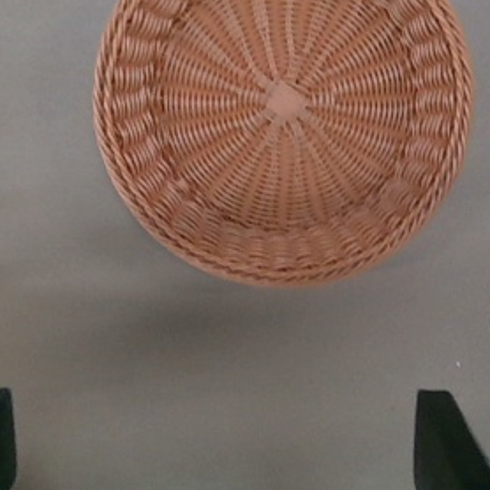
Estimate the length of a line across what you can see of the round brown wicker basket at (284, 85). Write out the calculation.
True span ≈ 28.9 cm
Edge pixels: (96, 96), (471, 96)
Span in the image = 471 - 96 = 375 px
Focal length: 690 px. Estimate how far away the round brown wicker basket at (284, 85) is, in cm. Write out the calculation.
Depth = focal length × true span / span in the image = 690 × 28.9 / 375 = 53.2 cm
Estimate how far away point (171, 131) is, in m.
0.58
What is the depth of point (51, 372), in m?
0.63
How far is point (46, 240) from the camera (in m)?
0.60
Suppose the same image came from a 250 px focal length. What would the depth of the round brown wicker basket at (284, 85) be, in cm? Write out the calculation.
Depth = focal length × true span / span in the image = 250 × 28.9 / 375 = 19.3 cm
